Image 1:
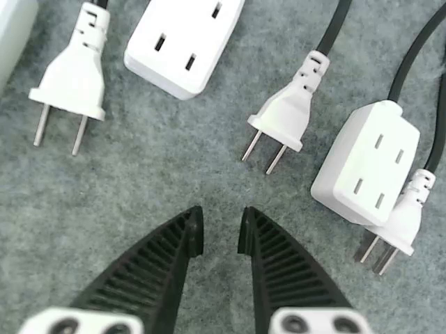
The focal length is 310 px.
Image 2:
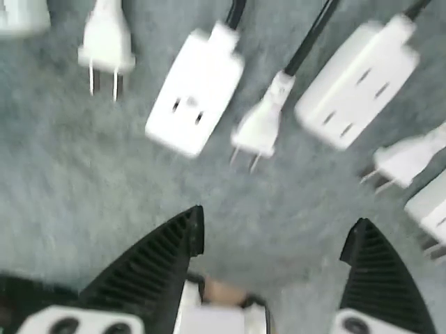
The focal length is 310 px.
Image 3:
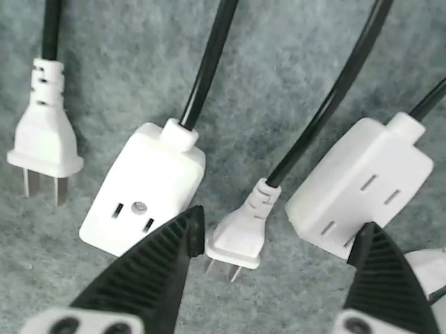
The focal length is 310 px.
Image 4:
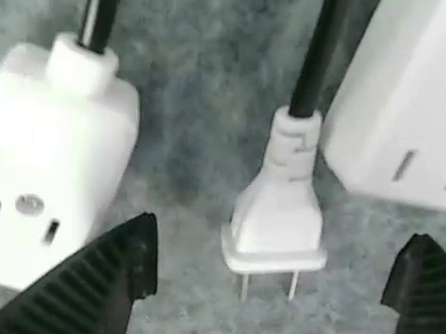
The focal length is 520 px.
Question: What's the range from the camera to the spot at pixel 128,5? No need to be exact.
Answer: Roughly 11 centimeters.

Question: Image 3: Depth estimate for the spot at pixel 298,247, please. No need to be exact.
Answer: Roughly 14 centimeters.

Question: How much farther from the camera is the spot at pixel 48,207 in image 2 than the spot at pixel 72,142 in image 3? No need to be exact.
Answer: 9 centimeters.

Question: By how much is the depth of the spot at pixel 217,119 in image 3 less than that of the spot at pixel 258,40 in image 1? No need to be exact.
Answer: 3 centimeters.

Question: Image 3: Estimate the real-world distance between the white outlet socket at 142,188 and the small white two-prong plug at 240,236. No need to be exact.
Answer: Roughly 4 centimeters.

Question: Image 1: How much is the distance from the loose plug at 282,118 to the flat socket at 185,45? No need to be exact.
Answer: Roughly 5 centimeters.

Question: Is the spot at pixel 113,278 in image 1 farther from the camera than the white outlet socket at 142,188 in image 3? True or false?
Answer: False.

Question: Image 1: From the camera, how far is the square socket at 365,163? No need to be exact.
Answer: Roughly 14 centimeters.

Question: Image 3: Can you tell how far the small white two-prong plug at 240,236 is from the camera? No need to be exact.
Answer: Roughly 12 centimeters.

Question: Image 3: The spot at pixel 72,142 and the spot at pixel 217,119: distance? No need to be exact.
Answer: Roughly 5 centimeters.

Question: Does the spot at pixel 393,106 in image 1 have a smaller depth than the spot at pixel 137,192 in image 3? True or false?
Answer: False.

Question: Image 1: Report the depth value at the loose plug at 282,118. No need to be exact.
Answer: Roughly 14 centimeters.

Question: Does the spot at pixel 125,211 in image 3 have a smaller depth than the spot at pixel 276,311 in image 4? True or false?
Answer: True.

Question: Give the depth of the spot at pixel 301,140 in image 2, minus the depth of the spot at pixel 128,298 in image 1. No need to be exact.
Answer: 9 centimeters.

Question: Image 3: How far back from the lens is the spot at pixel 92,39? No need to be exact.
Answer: Roughly 11 centimeters.

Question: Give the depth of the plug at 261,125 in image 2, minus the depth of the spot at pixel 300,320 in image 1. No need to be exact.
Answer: 8 centimeters.

